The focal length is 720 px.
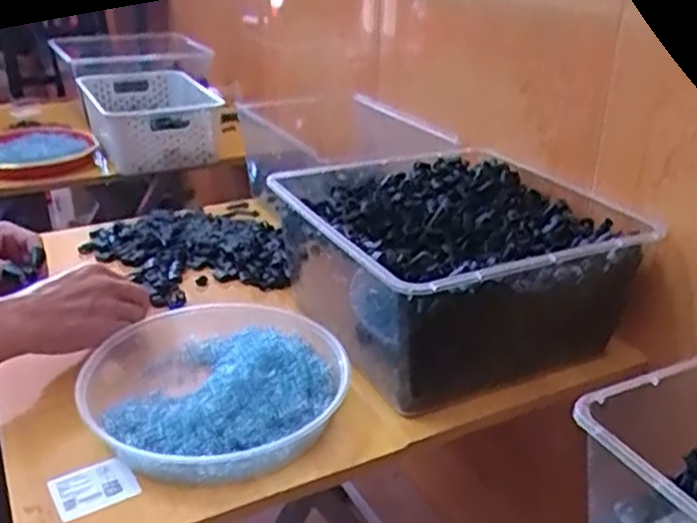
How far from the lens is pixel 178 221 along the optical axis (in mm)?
1022

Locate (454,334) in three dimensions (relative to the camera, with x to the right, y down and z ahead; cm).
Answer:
(9.3, 6.4, 62.5)

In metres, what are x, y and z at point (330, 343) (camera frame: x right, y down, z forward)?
(-0.017, 0.075, 0.657)

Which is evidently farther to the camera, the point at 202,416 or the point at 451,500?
the point at 451,500

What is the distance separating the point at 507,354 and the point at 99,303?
1.279ft

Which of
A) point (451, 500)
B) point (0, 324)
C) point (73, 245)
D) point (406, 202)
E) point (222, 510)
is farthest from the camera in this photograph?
point (451, 500)

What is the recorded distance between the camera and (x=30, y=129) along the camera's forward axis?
52.16 inches

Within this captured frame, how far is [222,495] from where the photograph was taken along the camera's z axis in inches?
21.90

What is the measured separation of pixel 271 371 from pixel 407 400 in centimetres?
12.4

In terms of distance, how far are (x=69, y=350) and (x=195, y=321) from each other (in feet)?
0.401

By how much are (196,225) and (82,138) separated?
1.489ft

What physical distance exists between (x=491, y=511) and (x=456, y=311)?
2.534ft

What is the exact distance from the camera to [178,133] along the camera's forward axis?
131.7cm

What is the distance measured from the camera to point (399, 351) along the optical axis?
0.617m

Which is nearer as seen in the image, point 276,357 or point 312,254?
point 276,357

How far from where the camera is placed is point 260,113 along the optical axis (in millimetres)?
1236

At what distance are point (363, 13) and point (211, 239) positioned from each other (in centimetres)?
131.8

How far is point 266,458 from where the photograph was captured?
565mm

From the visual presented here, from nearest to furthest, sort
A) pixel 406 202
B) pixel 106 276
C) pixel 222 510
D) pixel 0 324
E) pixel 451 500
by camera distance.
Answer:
pixel 222 510 < pixel 0 324 < pixel 106 276 < pixel 406 202 < pixel 451 500

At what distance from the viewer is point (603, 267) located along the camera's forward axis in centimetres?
66.9

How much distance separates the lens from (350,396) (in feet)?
2.138

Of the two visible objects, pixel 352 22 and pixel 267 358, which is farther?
pixel 352 22

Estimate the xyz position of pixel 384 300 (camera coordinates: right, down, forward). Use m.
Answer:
(0.032, 0.034, 0.624)
